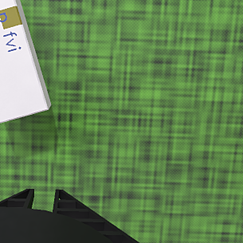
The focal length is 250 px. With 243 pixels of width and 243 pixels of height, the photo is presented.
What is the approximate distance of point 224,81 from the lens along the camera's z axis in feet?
0.550

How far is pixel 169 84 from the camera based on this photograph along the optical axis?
0.161 metres

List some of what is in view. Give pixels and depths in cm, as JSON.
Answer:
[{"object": "box", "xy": [5, 55], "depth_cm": 11.9}]

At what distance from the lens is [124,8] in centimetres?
14.5

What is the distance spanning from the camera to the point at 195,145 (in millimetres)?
174

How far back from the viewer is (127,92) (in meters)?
0.157

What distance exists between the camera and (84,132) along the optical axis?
157 millimetres
